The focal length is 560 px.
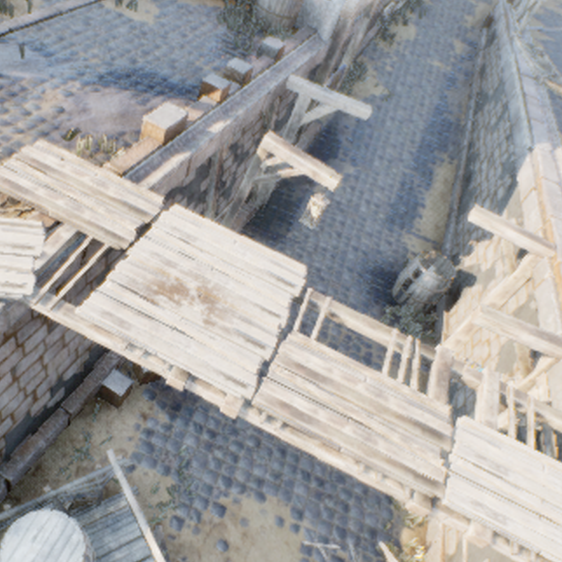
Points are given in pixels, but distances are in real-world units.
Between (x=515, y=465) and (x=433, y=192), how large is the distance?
39.0ft

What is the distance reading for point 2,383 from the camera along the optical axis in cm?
644

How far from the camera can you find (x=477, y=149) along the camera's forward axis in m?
17.6

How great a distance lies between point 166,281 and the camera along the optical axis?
648 centimetres

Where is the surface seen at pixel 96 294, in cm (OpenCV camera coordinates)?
(-204, 14, 593)

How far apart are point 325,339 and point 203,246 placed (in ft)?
18.3

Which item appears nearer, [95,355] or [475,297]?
[95,355]

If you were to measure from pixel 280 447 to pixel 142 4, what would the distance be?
996cm

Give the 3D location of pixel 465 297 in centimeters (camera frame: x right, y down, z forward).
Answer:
(385, 46, 1325)

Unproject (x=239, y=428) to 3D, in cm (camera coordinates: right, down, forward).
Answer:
(-75, 261, 963)

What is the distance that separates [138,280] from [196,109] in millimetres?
4574

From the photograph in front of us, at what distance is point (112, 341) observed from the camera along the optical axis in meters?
5.68

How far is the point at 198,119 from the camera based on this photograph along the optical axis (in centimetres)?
972

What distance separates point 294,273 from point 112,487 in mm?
4225

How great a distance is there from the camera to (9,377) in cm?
655

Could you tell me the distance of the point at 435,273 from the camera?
14.1 m

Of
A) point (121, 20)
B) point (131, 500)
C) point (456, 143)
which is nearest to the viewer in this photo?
point (131, 500)

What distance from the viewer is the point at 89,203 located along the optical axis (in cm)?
692

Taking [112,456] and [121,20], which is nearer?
[112,456]

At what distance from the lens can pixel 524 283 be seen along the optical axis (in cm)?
1107

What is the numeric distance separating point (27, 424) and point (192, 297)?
11.0 feet

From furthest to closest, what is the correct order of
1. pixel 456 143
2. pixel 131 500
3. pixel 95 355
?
pixel 456 143, pixel 95 355, pixel 131 500
